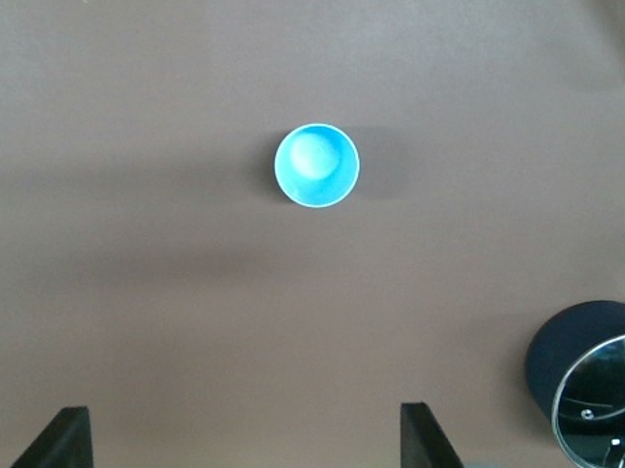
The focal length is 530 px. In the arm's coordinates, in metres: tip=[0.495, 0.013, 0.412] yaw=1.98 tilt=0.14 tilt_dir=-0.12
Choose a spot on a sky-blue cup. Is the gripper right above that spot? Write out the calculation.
Sky-blue cup: at (316, 166)
Going straight down, the gripper lands at: (293, 195)
Offset right in the image: about 0.022 m
Offset up in the image: about 0.022 m
Image right, in the arm's axes = (cos(yaw), sin(yaw)) = (cos(1.98), sin(1.98)) = (-0.398, 0.917)
Image up, in the arm's axes = (-sin(yaw), cos(yaw)) = (-0.917, -0.398)
Move = offset right * image right + offset up * image up = 0.022 * (-0.398, 0.917) + 0.022 * (-0.917, -0.398) = (-0.029, 0.011) m
Goal = tip + move = (0.495, 0.013) + (-0.029, 0.011) = (0.466, 0.024) m
Distance to move = sqrt((-0.029)^2 + 0.011^2) = 0.031 m
Lined up (within 0.02 m)? 0.031 >= 0.02, so no
